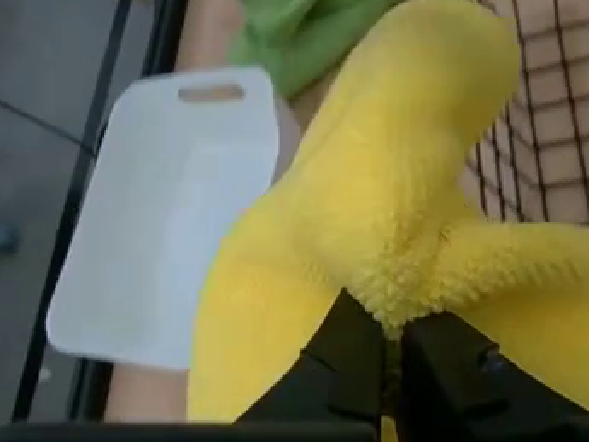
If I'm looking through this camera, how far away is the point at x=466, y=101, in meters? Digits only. 0.113
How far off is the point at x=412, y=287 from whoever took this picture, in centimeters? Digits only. 9.3
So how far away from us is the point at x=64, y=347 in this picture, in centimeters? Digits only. 36.4
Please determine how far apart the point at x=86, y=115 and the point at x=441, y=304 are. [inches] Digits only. 86.4
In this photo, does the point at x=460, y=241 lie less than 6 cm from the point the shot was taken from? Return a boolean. False
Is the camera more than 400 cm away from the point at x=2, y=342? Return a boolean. False
